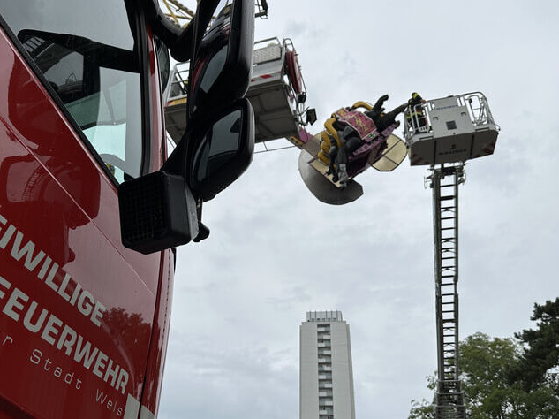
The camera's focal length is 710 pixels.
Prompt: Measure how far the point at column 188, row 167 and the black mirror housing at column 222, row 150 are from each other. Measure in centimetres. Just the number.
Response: 8.5

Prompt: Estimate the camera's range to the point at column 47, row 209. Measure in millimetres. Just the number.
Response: 1410

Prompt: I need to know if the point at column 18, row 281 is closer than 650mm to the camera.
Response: no

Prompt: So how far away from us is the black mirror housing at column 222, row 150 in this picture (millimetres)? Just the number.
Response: 1483

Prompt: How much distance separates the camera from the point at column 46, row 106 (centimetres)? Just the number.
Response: 147.4

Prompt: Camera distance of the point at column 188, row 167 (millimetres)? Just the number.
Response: 1513

